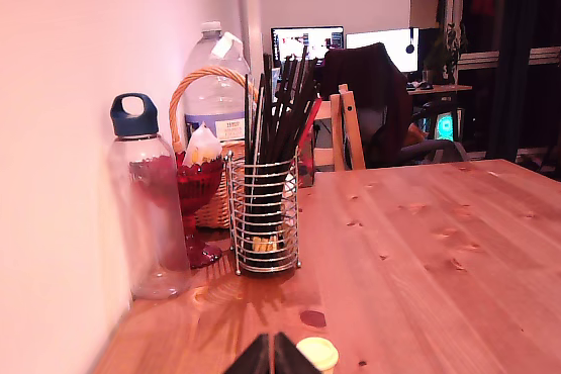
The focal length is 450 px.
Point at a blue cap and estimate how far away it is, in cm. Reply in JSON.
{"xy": [128, 125], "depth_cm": 49.5}
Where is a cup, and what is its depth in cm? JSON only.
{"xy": [319, 351], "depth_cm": 37.5}
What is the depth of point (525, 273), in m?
0.56
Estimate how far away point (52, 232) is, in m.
0.41
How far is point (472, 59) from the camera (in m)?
3.01
